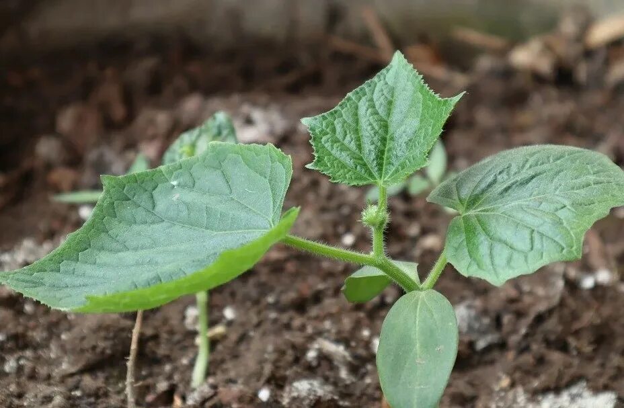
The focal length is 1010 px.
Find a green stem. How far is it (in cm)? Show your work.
Location: (353, 259)
Endpoints: (286, 236), (417, 285)
Size in the image = √((417 − 286)² + (285 − 236)²) = 140 px
Real size ≈ 4.2 cm
Depth = focal length × real size / size in the image = 1010 × 4.2 / 140 = 30.3 cm
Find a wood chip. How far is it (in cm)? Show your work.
Location: (481, 39)
Endpoints: (452, 31), (509, 48)
Size in the image = √((509 − 452)² + (48 − 31)²) = 59 px
Real size ≈ 3.2 cm
Depth = focal length × real size / size in the image = 1010 × 3.2 / 59 = 54.8 cm
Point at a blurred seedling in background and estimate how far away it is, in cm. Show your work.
Location: (172, 156)
Endpoints: (182, 134), (192, 386)
Size in the image = √((192 − 182)² + (386 − 134)²) = 252 px
Real size ≈ 9.3 cm
Depth = focal length × real size / size in the image = 1010 × 9.3 / 252 = 37.3 cm
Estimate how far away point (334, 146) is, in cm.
31.0
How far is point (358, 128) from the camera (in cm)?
31.1
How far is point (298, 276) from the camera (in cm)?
41.1
